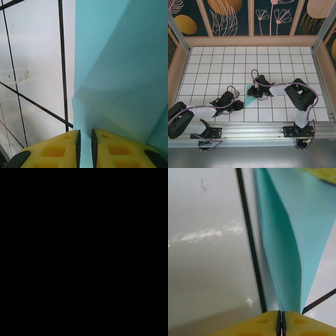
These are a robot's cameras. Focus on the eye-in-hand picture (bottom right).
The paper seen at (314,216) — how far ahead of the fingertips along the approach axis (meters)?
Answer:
0.062 m
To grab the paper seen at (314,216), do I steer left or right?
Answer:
right
